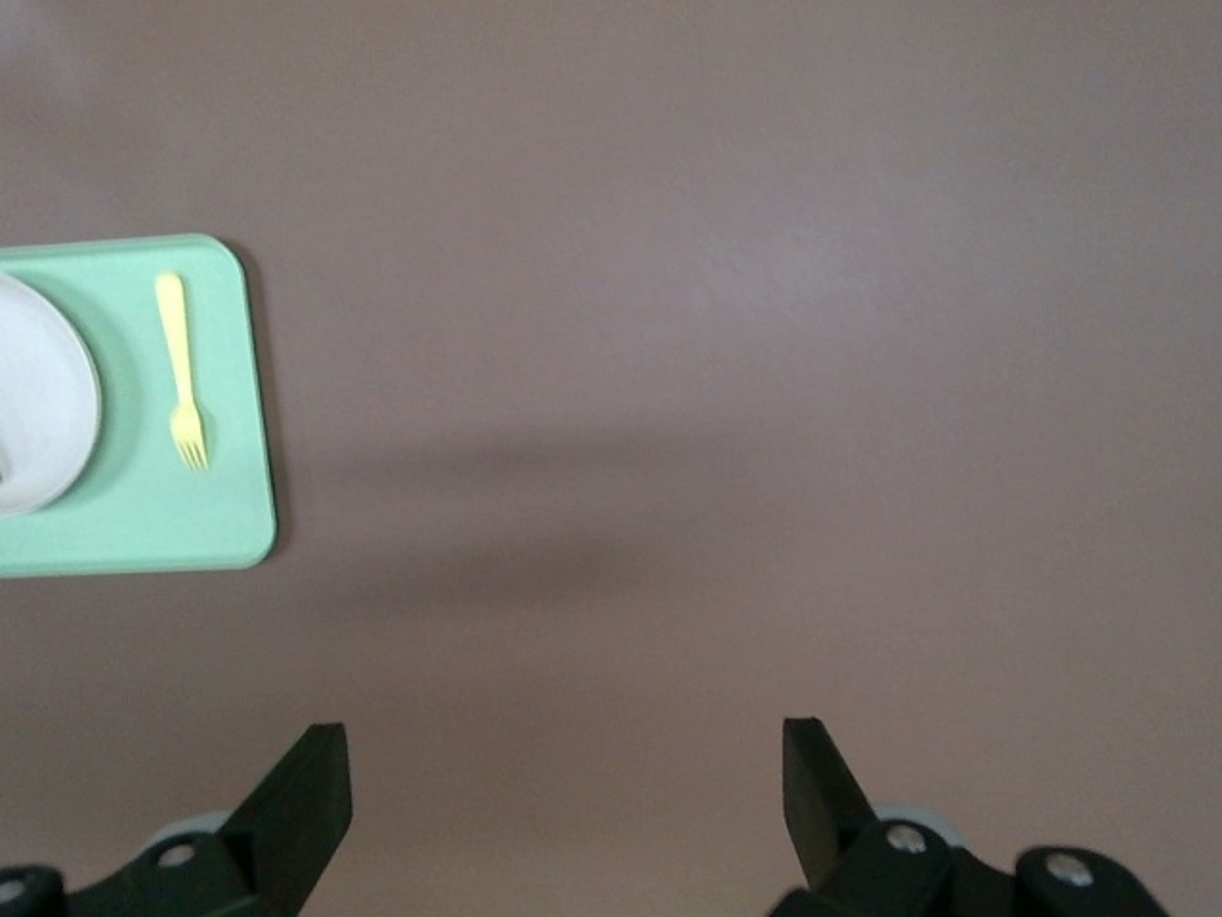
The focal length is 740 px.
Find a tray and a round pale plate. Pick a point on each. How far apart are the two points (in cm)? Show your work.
Tray: pixel (138, 511), depth ≈ 61.5 cm
Round pale plate: pixel (48, 381), depth ≈ 60.1 cm
Difference in the image plane ≈ 12.6 cm
Depth difference = 61.5 − 60.1 = 1.4 cm
Straight-line distance = √(difference in the image plane² + depth difference²) = √(12.6² + 1.4²) = 12.7 cm
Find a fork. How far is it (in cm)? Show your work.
Location: (172, 300)
Edges: (165, 274), (192, 469)
Size in pixels = √((192 − 165)² + (469 − 274)²) = 197 px
Physical size ≈ 15.6 cm
Depth = focal length × physical size / size in pixels = 740 × 15.6 / 197 = 58.6 cm
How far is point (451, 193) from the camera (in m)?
0.56
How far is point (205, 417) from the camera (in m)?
0.60
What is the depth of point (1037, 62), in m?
0.52
